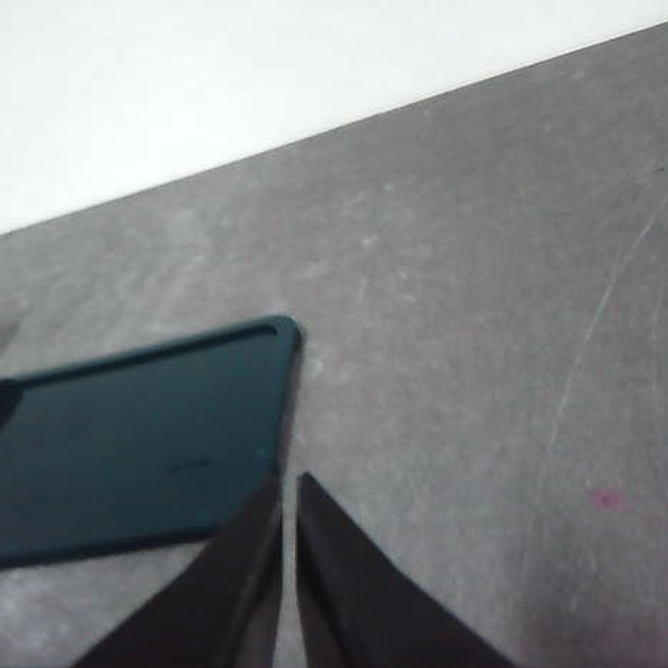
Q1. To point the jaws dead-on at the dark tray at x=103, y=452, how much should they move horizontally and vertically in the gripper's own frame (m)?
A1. left 0.104 metres and down 0.119 metres

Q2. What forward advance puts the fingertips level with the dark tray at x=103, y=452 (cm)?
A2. about 21.5 centimetres

